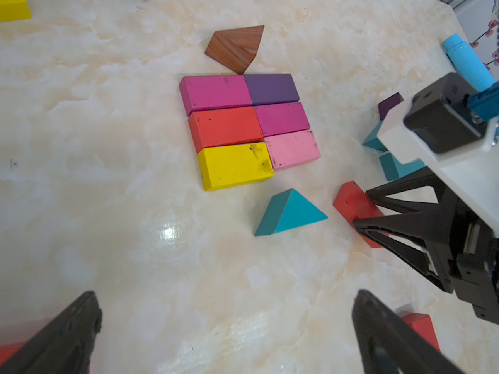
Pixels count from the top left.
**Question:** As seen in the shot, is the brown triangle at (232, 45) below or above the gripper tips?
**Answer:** above

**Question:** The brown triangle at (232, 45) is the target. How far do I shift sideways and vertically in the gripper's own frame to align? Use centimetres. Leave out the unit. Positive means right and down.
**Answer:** 0.4, -6.8

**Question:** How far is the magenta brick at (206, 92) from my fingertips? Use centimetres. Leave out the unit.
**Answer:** 16.3

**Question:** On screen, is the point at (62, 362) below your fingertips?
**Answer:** yes

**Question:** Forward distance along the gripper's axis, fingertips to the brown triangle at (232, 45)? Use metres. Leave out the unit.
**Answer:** 0.188

